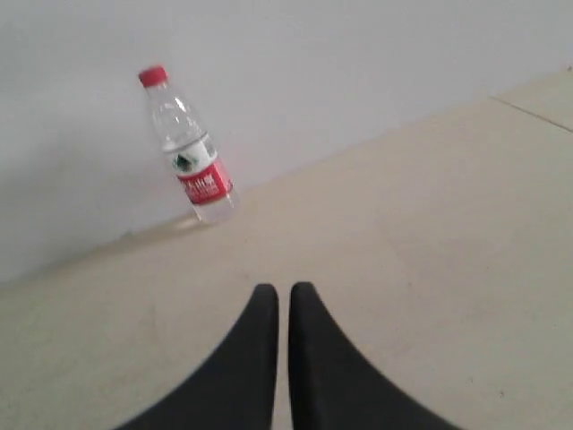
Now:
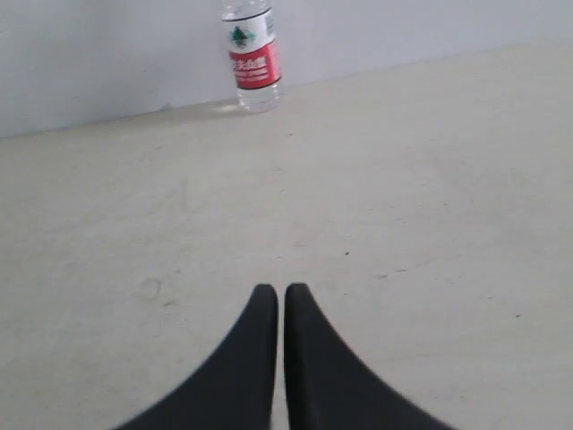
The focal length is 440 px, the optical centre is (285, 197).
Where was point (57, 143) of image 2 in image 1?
[24, 292]
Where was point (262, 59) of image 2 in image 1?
[210, 176]
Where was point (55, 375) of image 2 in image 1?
out of view
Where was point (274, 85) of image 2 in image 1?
[227, 196]
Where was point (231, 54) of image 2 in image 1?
[179, 177]
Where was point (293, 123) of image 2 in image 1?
[250, 227]
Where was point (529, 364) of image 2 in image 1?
out of view
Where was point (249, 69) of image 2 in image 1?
[199, 187]
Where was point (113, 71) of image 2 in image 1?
[71, 211]
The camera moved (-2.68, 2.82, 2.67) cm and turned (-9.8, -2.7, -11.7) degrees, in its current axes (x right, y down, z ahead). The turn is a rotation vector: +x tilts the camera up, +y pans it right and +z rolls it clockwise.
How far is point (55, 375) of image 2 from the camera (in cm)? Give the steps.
Same point in image 1: out of view, so can't triangulate
Estimated depth: about 33.4 cm
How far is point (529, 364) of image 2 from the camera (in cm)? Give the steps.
Same point in image 1: out of view, so can't triangulate
Estimated depth: about 26.8 cm
